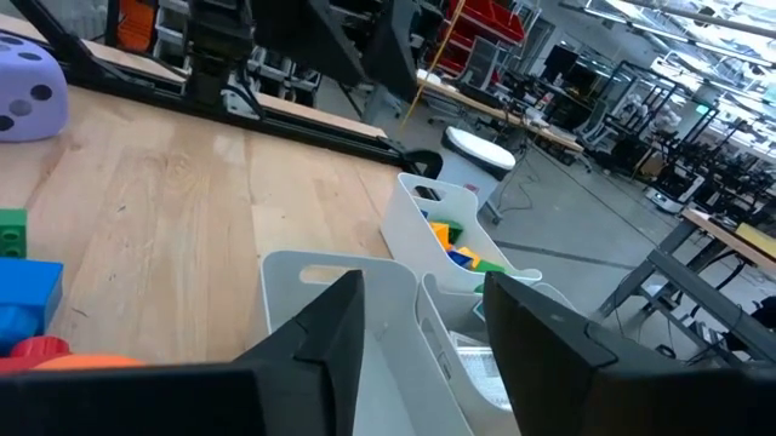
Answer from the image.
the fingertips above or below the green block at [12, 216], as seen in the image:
Below.
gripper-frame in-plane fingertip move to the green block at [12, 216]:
28.0 centimetres left, 3.9 centimetres down.
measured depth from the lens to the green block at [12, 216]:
27.6 centimetres.
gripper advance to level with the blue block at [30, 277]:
12.2 centimetres.
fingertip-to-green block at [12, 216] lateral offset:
28.0 centimetres left.
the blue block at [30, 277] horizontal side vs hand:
Left.
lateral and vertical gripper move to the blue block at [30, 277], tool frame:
24.0 centimetres left, 6.6 centimetres down.
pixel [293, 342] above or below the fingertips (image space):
Below.
